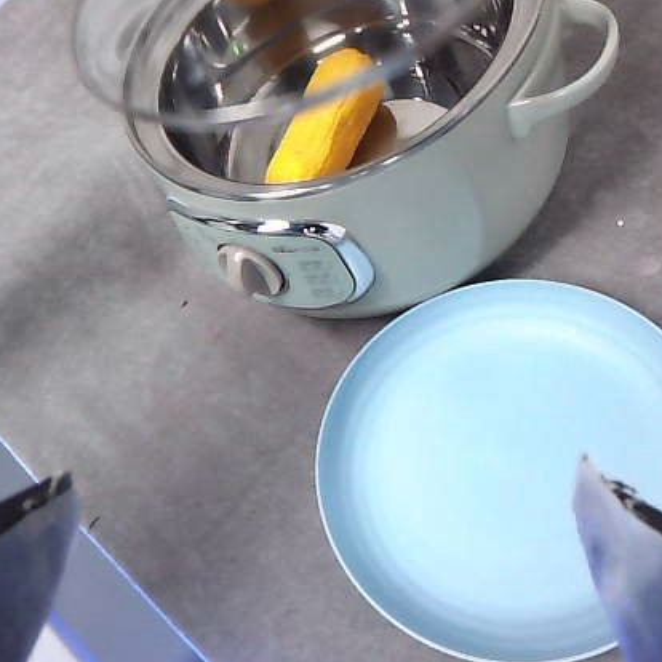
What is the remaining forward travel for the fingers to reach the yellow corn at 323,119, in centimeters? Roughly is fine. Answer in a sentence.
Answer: For the fingertips to be even with the yellow corn at 323,119, the arm must advance 33 cm.
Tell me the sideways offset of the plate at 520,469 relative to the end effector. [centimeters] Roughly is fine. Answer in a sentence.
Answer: The off-center distance of the plate at 520,469 from the gripper centerline is 10 cm to the right.
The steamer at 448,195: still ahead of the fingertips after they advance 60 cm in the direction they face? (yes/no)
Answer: no
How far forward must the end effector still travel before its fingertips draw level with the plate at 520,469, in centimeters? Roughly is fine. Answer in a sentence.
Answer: Looking down the gripper's axis, the fingertips are behind the plate at 520,469 by 21 cm.
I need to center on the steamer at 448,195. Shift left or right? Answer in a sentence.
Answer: Compared with the jaws, the steamer at 448,195 is off to the right.
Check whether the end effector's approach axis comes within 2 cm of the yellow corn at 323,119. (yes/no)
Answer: no
